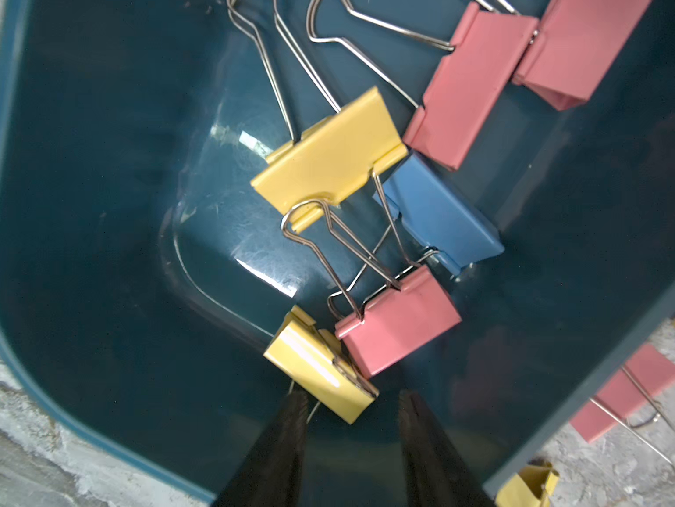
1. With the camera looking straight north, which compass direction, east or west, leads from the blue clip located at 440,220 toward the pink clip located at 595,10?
east
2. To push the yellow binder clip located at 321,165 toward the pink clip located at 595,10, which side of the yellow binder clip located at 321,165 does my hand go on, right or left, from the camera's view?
left
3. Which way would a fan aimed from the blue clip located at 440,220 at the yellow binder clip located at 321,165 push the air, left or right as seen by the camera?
left
